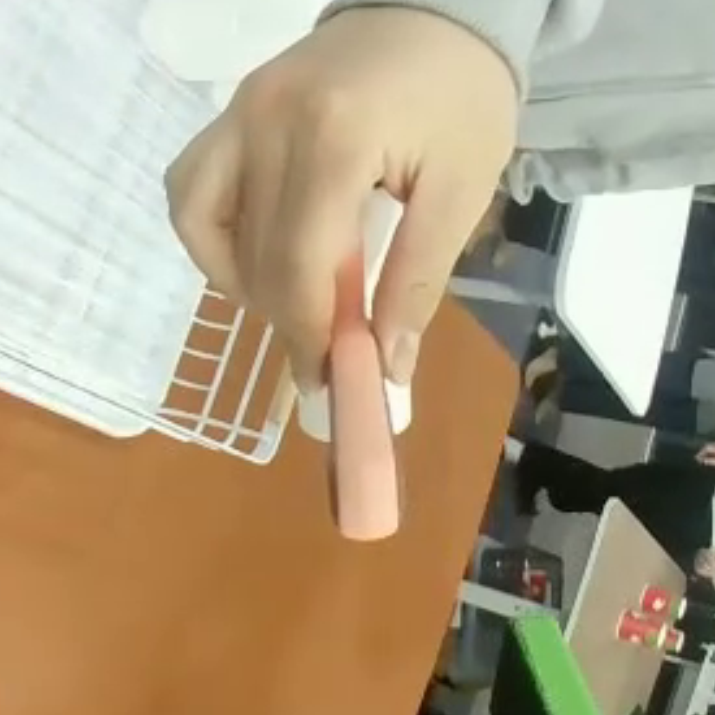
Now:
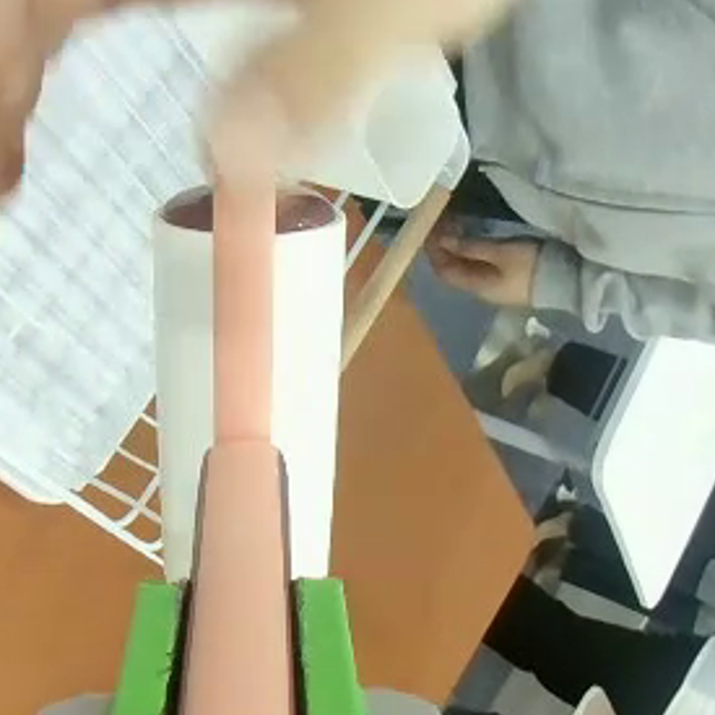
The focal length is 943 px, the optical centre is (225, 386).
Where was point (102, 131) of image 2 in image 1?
[102, 139]
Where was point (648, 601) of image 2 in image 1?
[638, 409]
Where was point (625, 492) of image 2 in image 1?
[591, 317]
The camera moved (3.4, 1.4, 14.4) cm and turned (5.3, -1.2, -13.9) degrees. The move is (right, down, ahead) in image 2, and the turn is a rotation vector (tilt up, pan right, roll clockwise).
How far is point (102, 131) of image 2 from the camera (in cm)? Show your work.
Same point in image 1: (102, 139)
Lens distortion: too large to triangulate
Depth by eye: about 51.3 cm
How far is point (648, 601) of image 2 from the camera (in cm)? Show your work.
Same point in image 1: (638, 409)
Lens distortion: too large to triangulate
Depth by eye: about 143.7 cm
